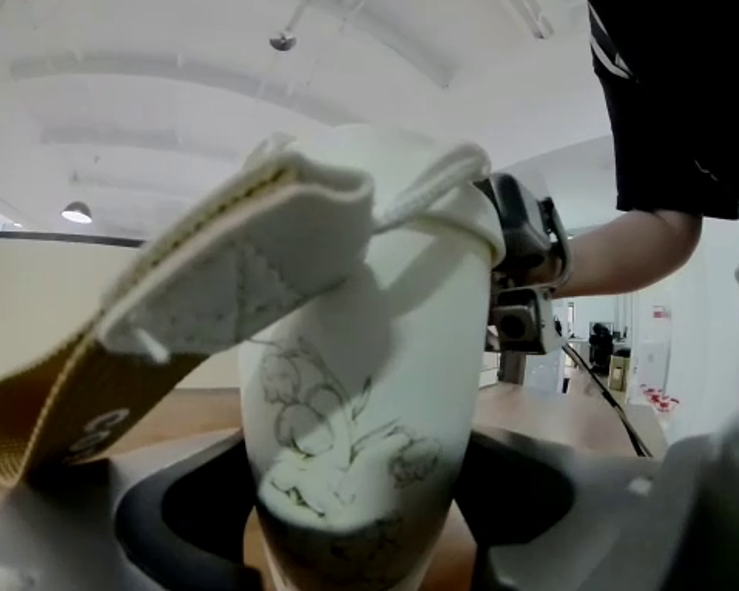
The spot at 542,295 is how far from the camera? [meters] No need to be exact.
The depth is 0.14 m.
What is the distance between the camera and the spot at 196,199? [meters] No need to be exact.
About 3.90 m.
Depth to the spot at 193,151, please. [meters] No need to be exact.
2.94 m from the camera.
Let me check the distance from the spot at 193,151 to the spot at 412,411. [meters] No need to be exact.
Somewhere around 4.71 m.
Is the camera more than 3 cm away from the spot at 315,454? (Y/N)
Y
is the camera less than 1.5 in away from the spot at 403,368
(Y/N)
N
